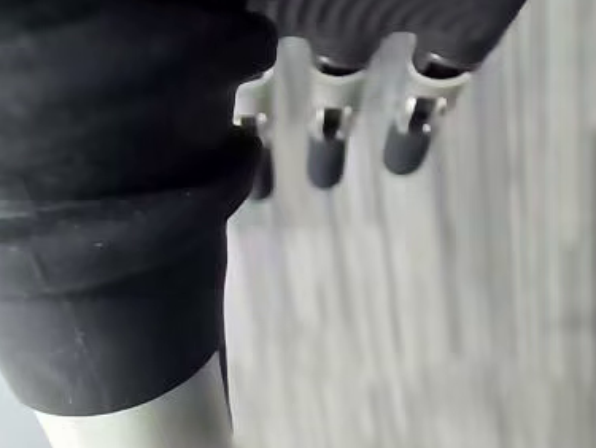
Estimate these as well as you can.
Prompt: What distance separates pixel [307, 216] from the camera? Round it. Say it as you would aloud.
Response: one hundred one centimetres

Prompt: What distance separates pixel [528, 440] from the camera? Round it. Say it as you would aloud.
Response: seventy-six centimetres

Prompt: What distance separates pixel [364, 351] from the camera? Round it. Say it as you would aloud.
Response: ninety-nine centimetres

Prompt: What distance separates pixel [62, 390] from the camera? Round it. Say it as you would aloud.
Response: six centimetres

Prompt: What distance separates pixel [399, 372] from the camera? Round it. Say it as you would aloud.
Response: ninety-three centimetres

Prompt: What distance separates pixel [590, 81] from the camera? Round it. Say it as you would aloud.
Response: fifty-seven centimetres

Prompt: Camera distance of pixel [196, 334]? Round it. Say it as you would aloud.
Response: seven centimetres

